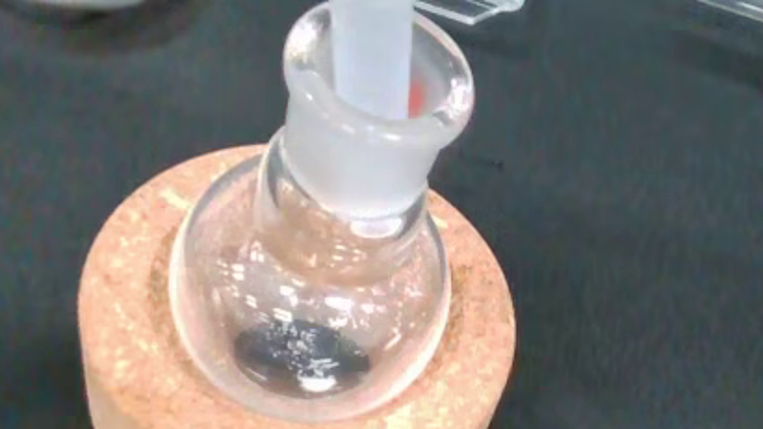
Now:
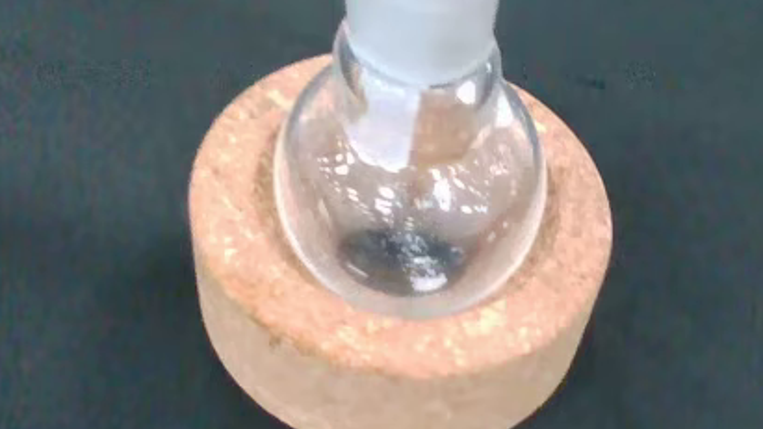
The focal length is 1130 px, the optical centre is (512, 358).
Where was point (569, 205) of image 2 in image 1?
[472, 304]
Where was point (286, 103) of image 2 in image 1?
[181, 203]
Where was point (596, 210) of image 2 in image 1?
[500, 309]
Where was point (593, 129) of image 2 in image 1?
[490, 209]
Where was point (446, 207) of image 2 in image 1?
[348, 315]
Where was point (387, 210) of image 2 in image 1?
[287, 319]
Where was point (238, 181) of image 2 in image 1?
[131, 287]
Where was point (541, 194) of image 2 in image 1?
[443, 295]
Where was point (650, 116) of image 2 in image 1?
[546, 195]
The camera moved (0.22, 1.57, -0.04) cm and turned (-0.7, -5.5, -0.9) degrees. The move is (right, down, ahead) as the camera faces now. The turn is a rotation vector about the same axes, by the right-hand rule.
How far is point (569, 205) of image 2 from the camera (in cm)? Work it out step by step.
Match in image 1: (472, 304)
Lens distortion: small
Corrected for the turn = (472, 304) rotated by (0.7, 5.5, 0.9) degrees = (582, 290)
Parallax in y = 290 − 205 = 85 px
Pixels from centre = 290 − 358 = -68 px
Depth = (focal length × move down − pixels from centre × move ahead) / parallax = (1130 × 1.57 − (-68) × (-0.04)) / 85 = (1774.1 − 2.72) / 85 = 1771.38 / 85 = 20.8 cm
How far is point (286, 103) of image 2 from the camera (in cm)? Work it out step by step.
Match in image 1: (181, 203)
Lens distortion: small
Corrected for the turn = (181, 203) rotated by (0.7, 5.5, 0.9) degrees = (298, 188)
Parallax in y = 188 − 103 = 85 px
Pixels from centre = 188 − 358 = -170 px
Depth = (focal length × move down − pixels from centre × move ahead) / parallax = (1130 × 1.57 − (-170) × (-0.04)) / 85 = (1774.1 − 6.8) / 85 = 1767.3 / 85 = 20.8 cm
